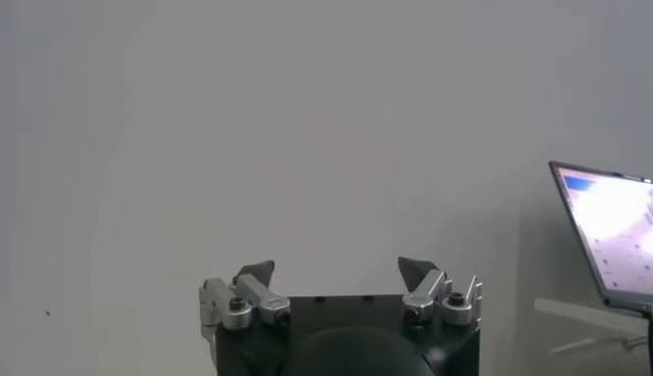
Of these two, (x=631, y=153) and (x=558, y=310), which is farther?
(x=631, y=153)

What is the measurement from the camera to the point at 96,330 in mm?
475

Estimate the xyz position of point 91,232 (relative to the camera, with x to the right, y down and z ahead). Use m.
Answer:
(-0.343, 0.058, 0.482)

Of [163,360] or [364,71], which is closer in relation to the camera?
[163,360]

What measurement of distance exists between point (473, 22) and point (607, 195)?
40.6 cm

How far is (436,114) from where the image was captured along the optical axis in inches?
24.68

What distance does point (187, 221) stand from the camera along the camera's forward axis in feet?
1.68

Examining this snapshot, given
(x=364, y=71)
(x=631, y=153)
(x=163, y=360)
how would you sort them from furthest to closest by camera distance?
(x=631, y=153), (x=364, y=71), (x=163, y=360)

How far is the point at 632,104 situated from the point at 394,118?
1.867ft

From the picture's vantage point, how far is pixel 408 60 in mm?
618

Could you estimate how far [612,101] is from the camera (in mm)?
729

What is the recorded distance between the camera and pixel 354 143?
585mm

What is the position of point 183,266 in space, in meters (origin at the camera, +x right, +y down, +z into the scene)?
(-0.222, 0.111, 0.507)

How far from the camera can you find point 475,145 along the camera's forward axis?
2.114 feet

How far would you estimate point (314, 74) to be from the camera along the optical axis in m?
0.57

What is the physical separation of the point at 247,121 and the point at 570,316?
556 mm

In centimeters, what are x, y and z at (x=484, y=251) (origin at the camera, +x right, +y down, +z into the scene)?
(28.8, 11.2, 63.0)

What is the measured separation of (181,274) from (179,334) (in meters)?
0.09

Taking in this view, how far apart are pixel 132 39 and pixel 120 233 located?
11.48 inches

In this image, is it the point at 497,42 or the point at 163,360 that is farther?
the point at 497,42

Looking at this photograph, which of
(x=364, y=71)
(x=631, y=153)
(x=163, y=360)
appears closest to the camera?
(x=163, y=360)

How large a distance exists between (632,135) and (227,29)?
2.821ft

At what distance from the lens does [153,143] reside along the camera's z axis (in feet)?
1.67
